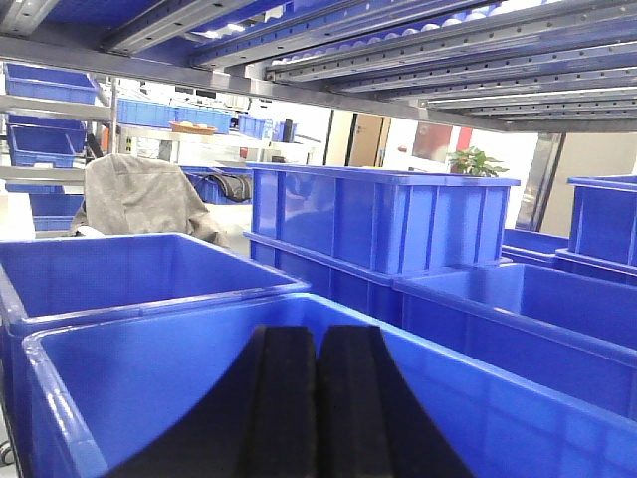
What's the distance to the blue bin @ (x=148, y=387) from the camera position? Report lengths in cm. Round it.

49 cm

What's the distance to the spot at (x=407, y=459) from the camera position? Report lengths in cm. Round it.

7 cm

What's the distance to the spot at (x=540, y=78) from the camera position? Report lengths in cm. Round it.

84 cm

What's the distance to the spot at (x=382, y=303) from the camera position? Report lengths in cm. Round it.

75 cm

